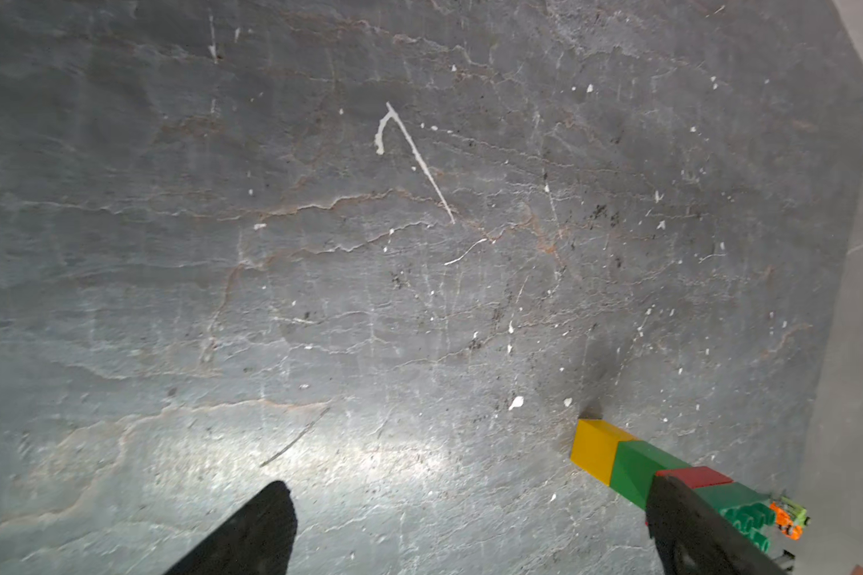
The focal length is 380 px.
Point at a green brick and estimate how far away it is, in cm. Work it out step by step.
Position in the image: (637, 461)
Opposite edges: (629, 500), (657, 448)
Apparent size = sqrt((657 - 629)^2 + (500 - 448)^2) = 59 px
Physical size: about 3.8 cm
Depth = focal length * physical size / apparent size = 380 * 3.8 / 59 = 24.5 cm
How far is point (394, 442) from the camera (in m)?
0.224
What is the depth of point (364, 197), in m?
0.199
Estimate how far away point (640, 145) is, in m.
0.311
